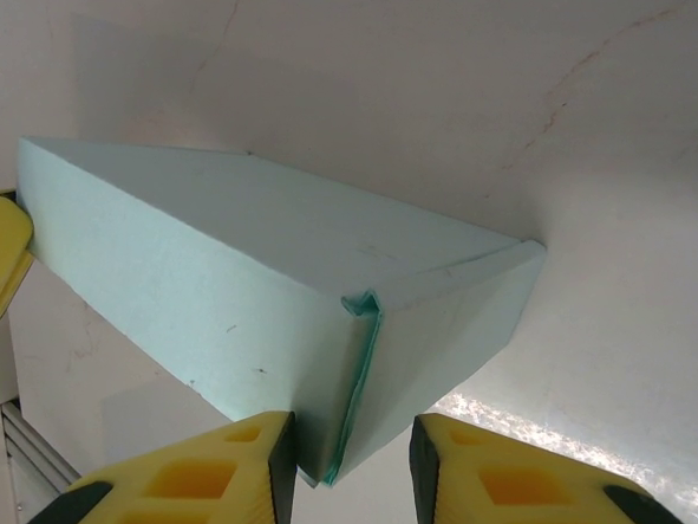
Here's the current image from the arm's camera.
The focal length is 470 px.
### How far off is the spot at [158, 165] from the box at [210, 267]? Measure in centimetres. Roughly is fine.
7 cm.

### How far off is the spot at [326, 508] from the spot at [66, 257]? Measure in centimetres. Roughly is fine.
18 cm.

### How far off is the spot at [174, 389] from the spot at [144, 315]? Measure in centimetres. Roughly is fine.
22 cm.

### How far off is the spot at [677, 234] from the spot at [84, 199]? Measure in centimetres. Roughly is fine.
17 cm.

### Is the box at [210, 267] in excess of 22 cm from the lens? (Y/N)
N.

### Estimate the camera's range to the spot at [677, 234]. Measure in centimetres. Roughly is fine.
13 cm.

